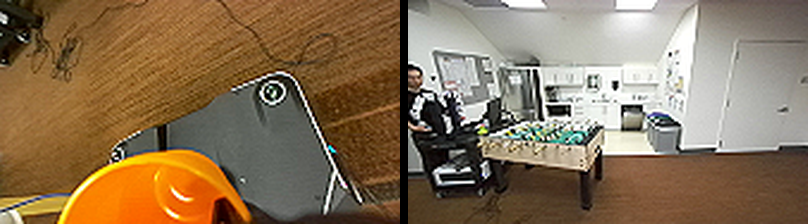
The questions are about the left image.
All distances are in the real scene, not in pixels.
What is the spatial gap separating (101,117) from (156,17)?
584mm

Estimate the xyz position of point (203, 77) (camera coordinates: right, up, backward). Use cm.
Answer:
(1.6, 14.0, -86.9)

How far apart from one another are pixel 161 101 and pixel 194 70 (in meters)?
0.201

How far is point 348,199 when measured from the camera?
0.395m

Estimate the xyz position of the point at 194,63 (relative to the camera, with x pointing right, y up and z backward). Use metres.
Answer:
(-0.023, 0.205, -0.904)

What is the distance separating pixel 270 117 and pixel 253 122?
0.130 feet

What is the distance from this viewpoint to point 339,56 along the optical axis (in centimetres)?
65.4

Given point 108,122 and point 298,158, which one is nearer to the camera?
point 298,158

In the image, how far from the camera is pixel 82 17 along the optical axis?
4.560 ft

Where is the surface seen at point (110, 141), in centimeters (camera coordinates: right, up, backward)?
(-43.6, -14.6, -105.5)

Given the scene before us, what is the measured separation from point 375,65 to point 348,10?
0.184 metres

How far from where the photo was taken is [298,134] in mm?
444

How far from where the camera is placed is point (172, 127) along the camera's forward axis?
28.68 inches

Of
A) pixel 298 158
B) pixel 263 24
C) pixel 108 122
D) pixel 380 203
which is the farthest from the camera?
pixel 108 122

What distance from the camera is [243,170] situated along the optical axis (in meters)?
0.481

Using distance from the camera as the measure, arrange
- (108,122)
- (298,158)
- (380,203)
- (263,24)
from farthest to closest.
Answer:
(108,122), (263,24), (380,203), (298,158)

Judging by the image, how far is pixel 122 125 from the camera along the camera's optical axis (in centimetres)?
104.0

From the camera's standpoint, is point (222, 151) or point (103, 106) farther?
point (103, 106)

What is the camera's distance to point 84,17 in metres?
1.375

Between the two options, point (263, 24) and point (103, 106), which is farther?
point (103, 106)

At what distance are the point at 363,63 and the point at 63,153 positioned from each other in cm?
145.9

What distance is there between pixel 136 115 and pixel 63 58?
2.897 ft

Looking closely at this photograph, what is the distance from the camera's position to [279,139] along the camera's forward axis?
0.461 metres
